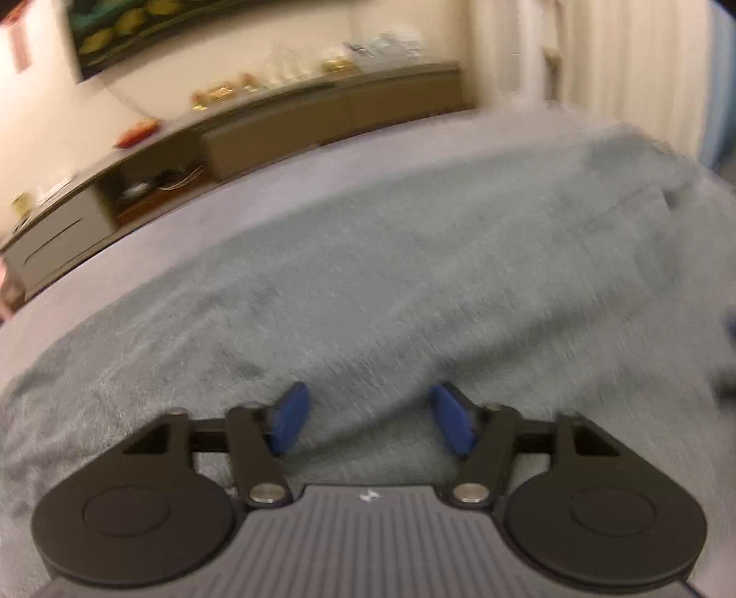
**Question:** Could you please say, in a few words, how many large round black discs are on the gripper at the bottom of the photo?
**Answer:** Two discs

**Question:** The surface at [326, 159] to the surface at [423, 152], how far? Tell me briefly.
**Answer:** They're about 5.1 inches apart.

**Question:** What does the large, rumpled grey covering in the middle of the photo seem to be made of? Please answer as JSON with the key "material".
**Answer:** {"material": "fabric"}

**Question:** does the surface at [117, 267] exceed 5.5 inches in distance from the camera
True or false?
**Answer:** True

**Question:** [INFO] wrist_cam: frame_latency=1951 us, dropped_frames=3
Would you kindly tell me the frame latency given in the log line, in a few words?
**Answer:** 1951 us

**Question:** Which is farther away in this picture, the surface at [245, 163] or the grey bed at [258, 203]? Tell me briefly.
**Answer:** The surface at [245, 163] is more distant.

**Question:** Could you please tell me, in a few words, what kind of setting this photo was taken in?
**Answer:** Indoors, in a furnished room

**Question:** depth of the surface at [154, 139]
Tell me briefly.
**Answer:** Around 40.1 inches.

